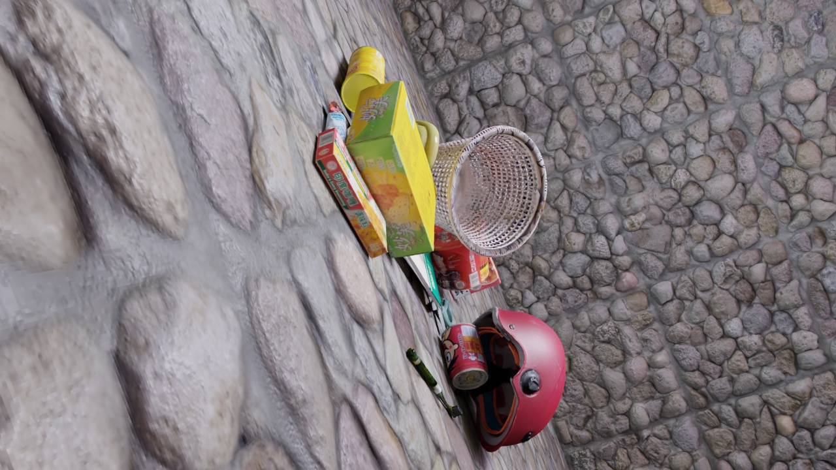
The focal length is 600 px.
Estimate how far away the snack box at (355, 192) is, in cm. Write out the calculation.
Edges: (319, 132), (383, 254)
Physical size across the view ≈ 17.3 cm
Apparent size = √((383 - 319)² + (254 - 132)²) = 138 px
Depth = focal length × physical size / apparent size = 600 × 17.3 / 138 = 75.2 cm
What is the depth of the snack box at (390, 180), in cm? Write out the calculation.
Edges: (367, 87), (420, 254)
Physical size across the view ≈ 25.6 cm
Apparent size = √((420 - 367)² + (254 - 87)²) = 175 px
Depth = focal length × physical size / apparent size = 600 × 25.6 / 175 = 87.8 cm
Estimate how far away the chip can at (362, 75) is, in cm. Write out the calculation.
Edges: (372, 47), (354, 112)
Physical size across the view ≈ 11.9 cm
Apparent size = √((372 - 354)² + (112 - 47)²) = 67 px
Depth = focal length × physical size / apparent size = 600 × 11.9 / 67 = 106.6 cm
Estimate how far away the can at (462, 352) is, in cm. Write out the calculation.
Edges: (454, 324), (472, 390)
Physical size across the view ≈ 11.3 cm
Apparent size = √((472 - 454)² + (390 - 324)²) = 68 px
Depth = focal length × physical size / apparent size = 600 × 11.3 / 68 = 99.7 cm
